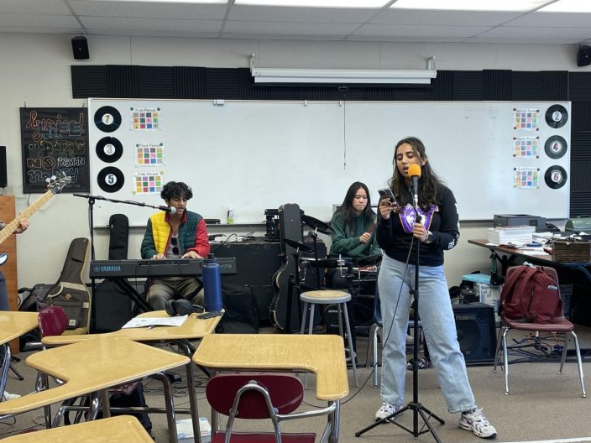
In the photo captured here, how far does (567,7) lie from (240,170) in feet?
10.5

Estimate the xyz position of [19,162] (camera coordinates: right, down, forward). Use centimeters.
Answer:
(-252, -54, 574)

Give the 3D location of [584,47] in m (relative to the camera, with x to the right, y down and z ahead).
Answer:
(3.00, -1.81, 6.48)

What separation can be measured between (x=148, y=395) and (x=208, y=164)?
2639mm

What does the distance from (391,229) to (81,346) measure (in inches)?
64.8

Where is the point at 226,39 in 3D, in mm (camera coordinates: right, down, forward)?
(-666, -1748, 6028)

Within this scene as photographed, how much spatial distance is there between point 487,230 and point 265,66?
2.77 m

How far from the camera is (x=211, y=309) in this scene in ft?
9.48

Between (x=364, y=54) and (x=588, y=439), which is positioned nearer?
(x=588, y=439)

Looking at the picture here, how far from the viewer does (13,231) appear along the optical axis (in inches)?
155

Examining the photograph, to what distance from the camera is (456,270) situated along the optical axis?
6526mm

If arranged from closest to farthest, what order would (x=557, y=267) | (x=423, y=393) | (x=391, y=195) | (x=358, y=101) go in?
(x=391, y=195)
(x=423, y=393)
(x=557, y=267)
(x=358, y=101)

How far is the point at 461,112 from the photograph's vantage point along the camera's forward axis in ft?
21.0

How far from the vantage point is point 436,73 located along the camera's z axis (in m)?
6.36

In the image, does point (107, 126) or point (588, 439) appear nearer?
point (588, 439)

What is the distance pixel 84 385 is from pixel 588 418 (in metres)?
2.89

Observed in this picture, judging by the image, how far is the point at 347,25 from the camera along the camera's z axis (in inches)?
220

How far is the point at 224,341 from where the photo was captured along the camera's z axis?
2.46 metres

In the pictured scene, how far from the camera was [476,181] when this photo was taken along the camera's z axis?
6.46m

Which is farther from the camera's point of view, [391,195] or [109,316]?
[109,316]

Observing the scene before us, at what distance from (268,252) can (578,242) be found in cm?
260

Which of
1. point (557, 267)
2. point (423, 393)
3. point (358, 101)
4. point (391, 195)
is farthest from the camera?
point (358, 101)

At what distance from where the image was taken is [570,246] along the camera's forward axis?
4626 millimetres
